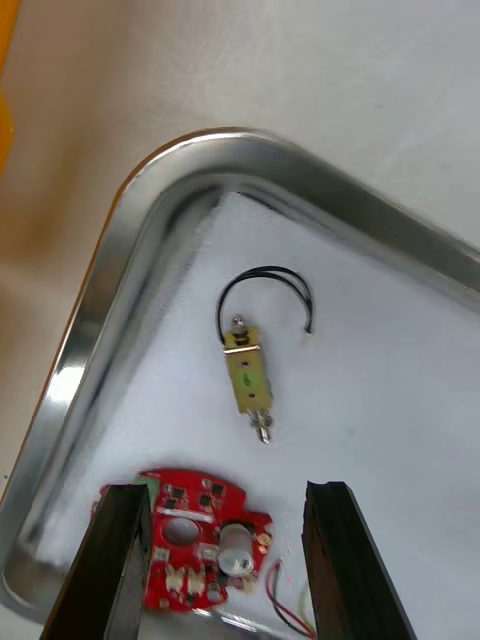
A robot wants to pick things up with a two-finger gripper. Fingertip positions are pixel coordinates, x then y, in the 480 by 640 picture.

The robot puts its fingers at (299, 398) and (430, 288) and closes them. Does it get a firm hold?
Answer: No

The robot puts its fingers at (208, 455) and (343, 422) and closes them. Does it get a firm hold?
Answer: No

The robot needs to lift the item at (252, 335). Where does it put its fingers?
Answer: [[211, 395], [298, 380]]

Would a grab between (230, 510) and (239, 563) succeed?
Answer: Yes

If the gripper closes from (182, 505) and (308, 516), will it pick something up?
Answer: No

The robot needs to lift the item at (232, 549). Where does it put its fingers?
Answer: [[197, 535], [274, 539]]

